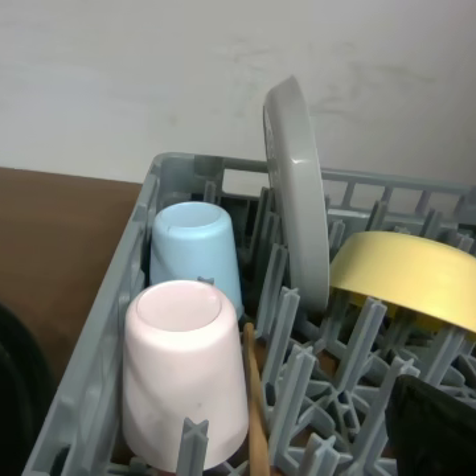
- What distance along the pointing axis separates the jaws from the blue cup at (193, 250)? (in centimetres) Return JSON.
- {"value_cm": 19.5}
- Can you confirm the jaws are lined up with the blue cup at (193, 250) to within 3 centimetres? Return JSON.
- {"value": false}
